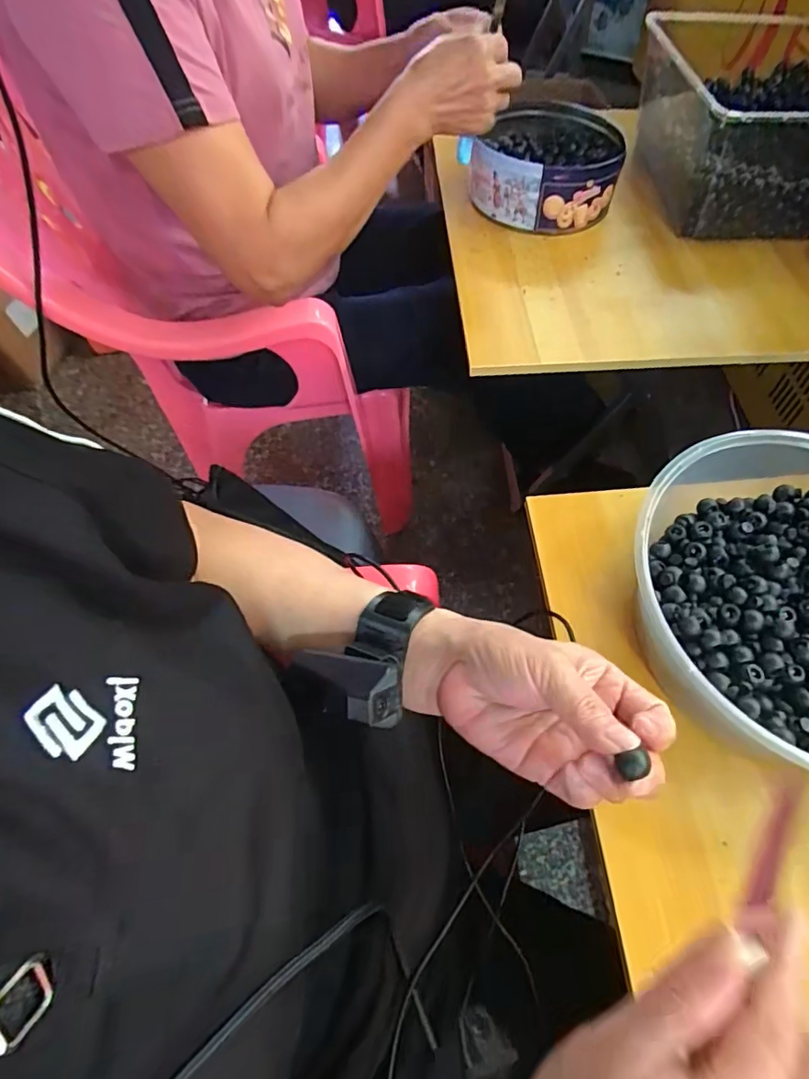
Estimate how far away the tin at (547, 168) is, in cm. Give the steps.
Endpoints: (468, 160), (625, 160)
True size ≈ 20.0 cm
Size in pixels = 625 − 468 = 157 px
Focal length ≈ 530 px
Depth = focal length × true size ÷ size in pixels = 530 × 20.0 ÷ 157 = 67.5 cm
